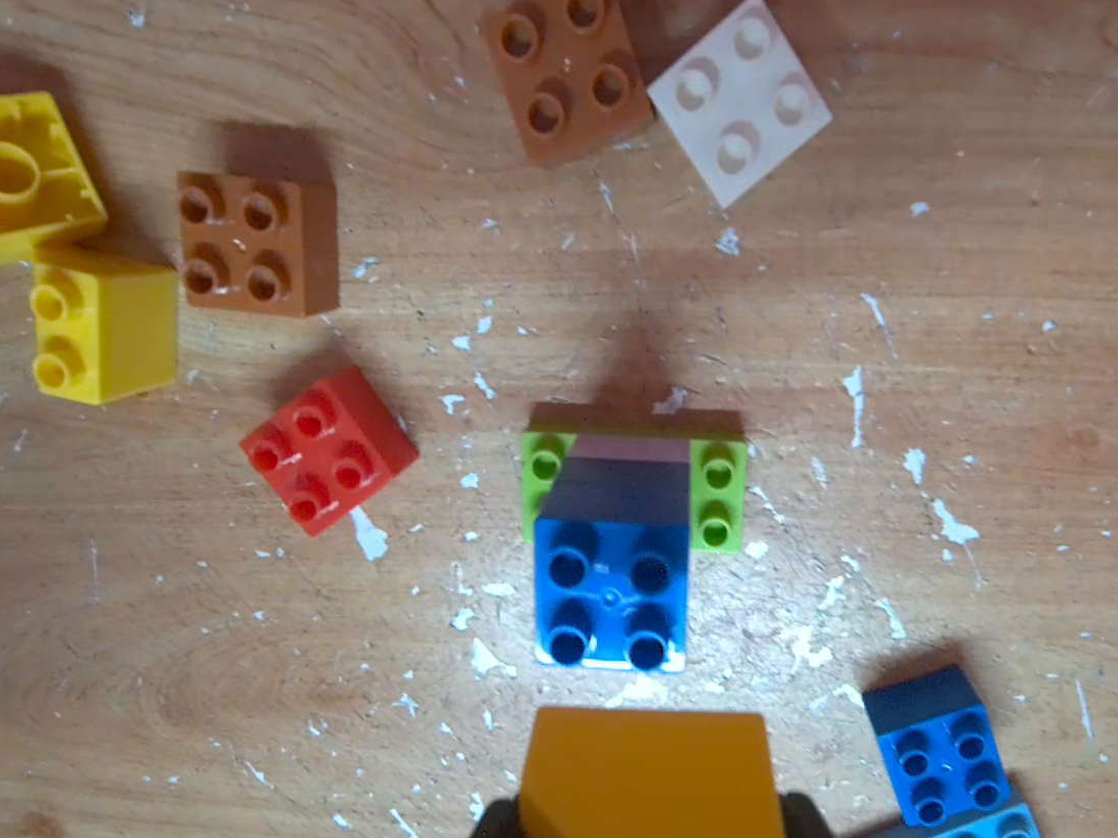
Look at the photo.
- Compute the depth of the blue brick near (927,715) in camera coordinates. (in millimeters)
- Roughly 202 millimeters
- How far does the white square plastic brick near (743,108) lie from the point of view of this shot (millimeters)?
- Roughly 161 millimeters
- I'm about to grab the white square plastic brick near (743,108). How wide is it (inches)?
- Roughly 1.3 inches
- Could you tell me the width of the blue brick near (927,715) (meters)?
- Roughly 0.031 meters
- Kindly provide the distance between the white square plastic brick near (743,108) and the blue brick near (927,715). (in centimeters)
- Roughly 16.4 centimeters
